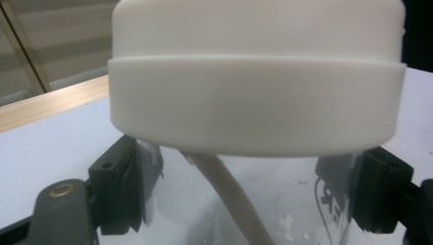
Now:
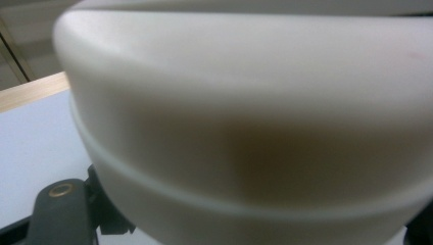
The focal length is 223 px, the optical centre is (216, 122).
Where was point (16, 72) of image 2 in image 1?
[31, 76]
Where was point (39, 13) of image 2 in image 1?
[57, 20]
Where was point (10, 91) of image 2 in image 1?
[26, 102]
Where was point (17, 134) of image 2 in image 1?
[31, 151]
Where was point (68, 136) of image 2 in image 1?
[80, 156]
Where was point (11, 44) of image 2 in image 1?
[28, 48]
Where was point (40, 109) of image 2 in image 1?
[54, 126]
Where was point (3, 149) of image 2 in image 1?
[16, 168]
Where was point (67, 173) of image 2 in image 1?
hidden
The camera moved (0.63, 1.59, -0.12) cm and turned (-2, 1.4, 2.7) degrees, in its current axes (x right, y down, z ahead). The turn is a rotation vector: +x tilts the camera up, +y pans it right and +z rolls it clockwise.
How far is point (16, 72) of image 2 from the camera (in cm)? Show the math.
Same point in image 1: (31, 76)
Lens distortion: small
Corrected for the turn = (31, 76) rotated by (2, -1.4, -2.7) degrees = (18, 76)
Shift in y = 76 - 72 = 4 px, too small to triangulate
Estimated depth: about 106.2 cm
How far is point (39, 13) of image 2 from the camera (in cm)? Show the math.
Same point in image 1: (57, 20)
Lens distortion: small
Corrected for the turn = (57, 20) rotated by (2, -1.4, -2.7) degrees = (41, 16)
Shift in y = 16 - 13 = 3 px, too small to triangulate
Estimated depth: about 104.4 cm
